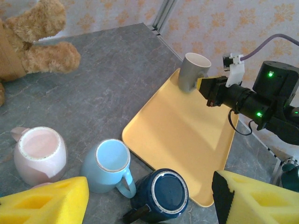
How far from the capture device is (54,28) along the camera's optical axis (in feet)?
1.16

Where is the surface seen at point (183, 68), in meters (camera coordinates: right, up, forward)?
(0.109, 0.130, 0.549)

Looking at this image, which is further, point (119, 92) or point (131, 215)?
point (119, 92)

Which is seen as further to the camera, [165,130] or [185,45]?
[185,45]

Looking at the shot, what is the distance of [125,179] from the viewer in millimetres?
302

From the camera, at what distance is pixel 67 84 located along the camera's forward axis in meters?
0.45

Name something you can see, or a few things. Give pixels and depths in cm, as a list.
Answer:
- tray [182,135]: 50.3 cm

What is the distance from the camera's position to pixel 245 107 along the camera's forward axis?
15.84 inches

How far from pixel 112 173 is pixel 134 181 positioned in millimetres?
125

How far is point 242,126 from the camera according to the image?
2.073 feet

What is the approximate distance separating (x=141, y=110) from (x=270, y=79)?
0.29 meters

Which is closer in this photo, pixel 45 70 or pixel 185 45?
pixel 45 70

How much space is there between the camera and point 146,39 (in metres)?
0.69

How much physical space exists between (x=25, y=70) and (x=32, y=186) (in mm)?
229

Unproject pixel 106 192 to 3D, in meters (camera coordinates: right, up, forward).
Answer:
(-0.078, -0.154, 0.353)

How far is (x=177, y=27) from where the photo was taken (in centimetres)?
75.1

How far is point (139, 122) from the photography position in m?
0.47

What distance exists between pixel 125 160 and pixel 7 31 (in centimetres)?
33.1
